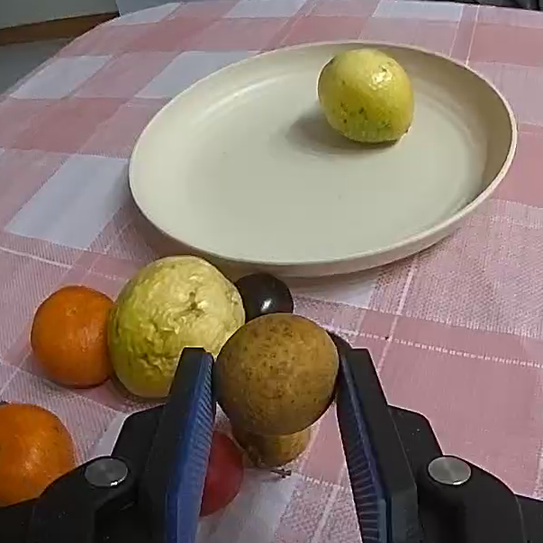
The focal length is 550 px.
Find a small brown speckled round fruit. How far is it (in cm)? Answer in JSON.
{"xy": [277, 375], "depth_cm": 10.9}
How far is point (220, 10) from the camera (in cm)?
52.6
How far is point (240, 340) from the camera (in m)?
0.115
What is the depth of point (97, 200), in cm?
30.2
